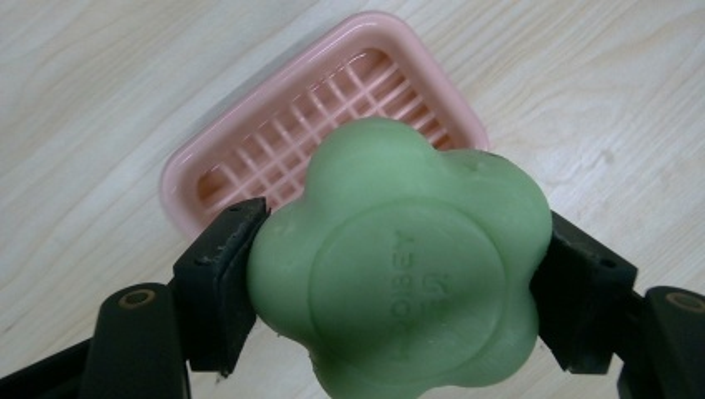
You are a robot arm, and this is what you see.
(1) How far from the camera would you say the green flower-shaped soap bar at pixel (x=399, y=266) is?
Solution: 0.067 m
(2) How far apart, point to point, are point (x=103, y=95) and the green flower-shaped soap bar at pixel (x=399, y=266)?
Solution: 0.172 m
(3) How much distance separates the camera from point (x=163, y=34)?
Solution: 0.168 m
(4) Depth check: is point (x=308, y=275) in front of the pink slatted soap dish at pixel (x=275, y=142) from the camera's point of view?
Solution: yes
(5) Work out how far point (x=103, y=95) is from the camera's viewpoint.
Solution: 0.168 m
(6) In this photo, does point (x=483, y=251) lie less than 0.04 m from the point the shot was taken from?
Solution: no
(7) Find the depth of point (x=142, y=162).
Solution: 0.171 m
